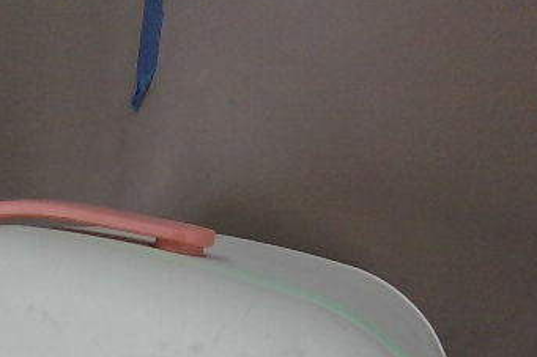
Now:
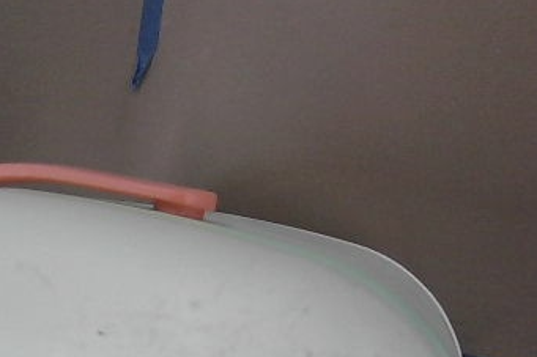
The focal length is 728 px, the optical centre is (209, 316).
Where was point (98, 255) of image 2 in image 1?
[104, 299]
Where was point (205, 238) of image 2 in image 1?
[205, 282]
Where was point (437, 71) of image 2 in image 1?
[427, 96]
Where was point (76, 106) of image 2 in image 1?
[76, 126]
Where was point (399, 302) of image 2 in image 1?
[387, 344]
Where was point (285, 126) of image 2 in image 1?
[281, 148]
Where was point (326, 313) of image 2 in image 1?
out of view
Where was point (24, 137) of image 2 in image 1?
[26, 156]
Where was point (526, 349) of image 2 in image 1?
out of view
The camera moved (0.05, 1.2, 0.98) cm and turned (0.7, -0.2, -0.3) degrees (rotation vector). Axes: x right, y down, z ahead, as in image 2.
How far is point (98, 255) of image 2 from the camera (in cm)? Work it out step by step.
Same point in image 1: (104, 299)
Lens distortion: small
Without the rotation = (104, 299) rotated by (-0.7, 0.2, 0.3) degrees = (107, 307)
Shift in y = 307 - 255 = 52 px
Pixels from centre = 307 - 316 = -9 px
Depth = (focal length * move down - pixels from centre * move ahead) / shift = (728 * 1.2 - (-9) * 0.98) / 52 = (873.6 - (-8.82)) / 52 = 882.42 / 52 = 17.0 cm
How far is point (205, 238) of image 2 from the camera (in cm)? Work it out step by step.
Same point in image 1: (205, 282)
Lens distortion: small
Without the rotation = (205, 282) rotated by (-0.7, 0.2, 0.3) degrees = (208, 291)
Shift in y = 291 - 238 = 53 px
Pixels from centre = 291 - 316 = -25 px
Depth = (focal length * move down - pixels from centre * move ahead) / shift = (728 * 1.2 - (-25) * 0.98) / 53 = (873.6 - (-24.5)) / 53 = 898.1 / 53 = 16.9 cm
